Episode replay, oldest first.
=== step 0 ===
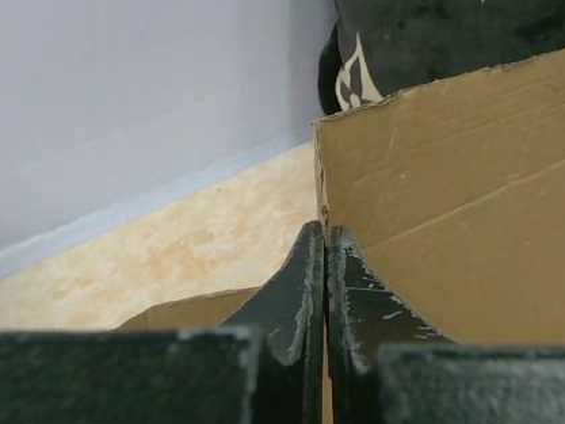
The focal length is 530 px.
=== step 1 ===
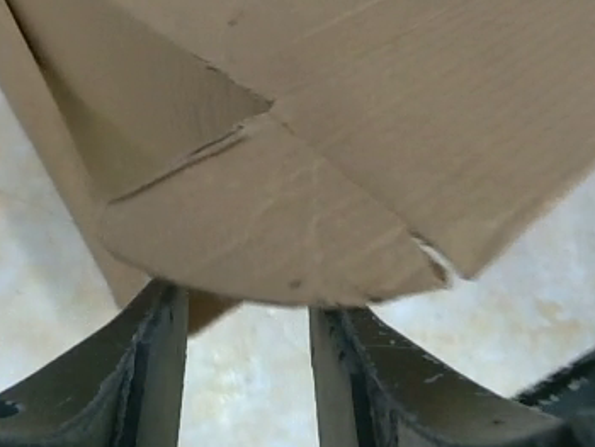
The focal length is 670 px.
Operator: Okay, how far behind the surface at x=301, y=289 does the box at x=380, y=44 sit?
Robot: 57 mm.
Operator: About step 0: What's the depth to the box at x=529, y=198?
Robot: 247 mm.
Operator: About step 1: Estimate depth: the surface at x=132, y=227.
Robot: 121 mm.
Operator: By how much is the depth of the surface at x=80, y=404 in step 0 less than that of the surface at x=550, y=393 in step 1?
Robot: 446 mm.
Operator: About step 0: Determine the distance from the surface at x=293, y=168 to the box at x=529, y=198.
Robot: 419 mm.
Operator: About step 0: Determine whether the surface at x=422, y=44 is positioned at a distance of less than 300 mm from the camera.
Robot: No.
